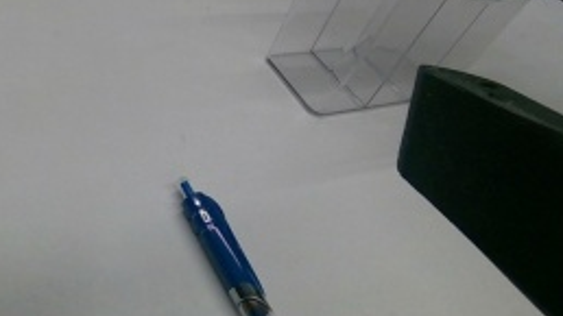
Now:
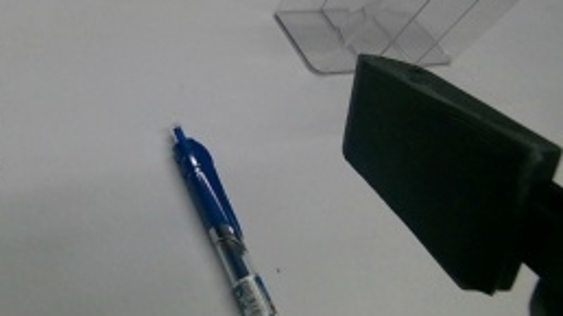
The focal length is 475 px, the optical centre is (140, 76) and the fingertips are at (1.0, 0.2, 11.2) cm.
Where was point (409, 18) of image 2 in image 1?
[400, 55]
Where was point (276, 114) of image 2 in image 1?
[281, 160]
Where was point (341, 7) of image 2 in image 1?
[332, 48]
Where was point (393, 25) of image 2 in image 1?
[385, 63]
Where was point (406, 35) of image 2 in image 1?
[399, 73]
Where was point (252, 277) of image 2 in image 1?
out of view
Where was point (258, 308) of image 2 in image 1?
out of view
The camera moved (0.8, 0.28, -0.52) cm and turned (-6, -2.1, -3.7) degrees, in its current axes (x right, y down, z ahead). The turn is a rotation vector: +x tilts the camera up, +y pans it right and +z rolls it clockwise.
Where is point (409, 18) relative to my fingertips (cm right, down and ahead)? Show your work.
Match in image 1: (400, 55)
Lens distortion: small
Corrected for the turn = (400, 55) rotated by (6, 2.1, 3.7) degrees = (428, 22)
Disparity in x = 428 - 409 = 19 px
Pixels from centre = 428 - 140 = 288 px
Depth = (focal length * move right - pixels from centre * move ahead) / disparity = (475 * 0.8 - 288 * (-0.52)) / 19 = (380 - (-149.76)) / 19 = 529.76 / 19 = 27.9 cm
Right of the camera = (x - centre x) * depth / focal length = (409 - 140) * 27.9 / 475 = 15.8 cm
Down from the camera = (y - centre y) * depth / focal length = (18 - 76) * 27.9 / 475 = -3.4 cm
Offset = (right, down, depth) - fingertips = (15.8, -3.4, 27.9) - (1.0, 0.2, 11.2) = (14.8, -3.6, 16.7) cm
If I closed now, would that point be between the fingertips? no
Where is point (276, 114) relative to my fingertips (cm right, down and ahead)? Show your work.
Match in image 1: (281, 160)
Lens distortion: small
Corrected for the turn = (281, 160) rotated by (6, 2.1, 3.7) degrees = (294, 120)
Disparity in x = 294 - 276 = 18 px
Pixels from centre = 294 - 140 = 154 px
Depth = (focal length * move right - pixels from centre * move ahead) / disparity = (475 * 0.8 - 154 * (-0.52)) / 18 = (380 - (-80.08)) / 18 = 460.08 / 18 = 25.6 cm
Right of the camera = (x - centre x) * depth / focal length = (276 - 140) * 25.6 / 475 = 7.3 cm
Down from the camera = (y - centre y) * depth / focal length = (114 - 76) * 25.6 / 475 = 2.0 cm
Offset = (right, down, depth) - fingertips = (7.3, 2.0, 25.6) - (1.0, 0.2, 11.2) = (6.3, 1.8, 14.4) cm
If I closed now, would that point be between the fingertips? no
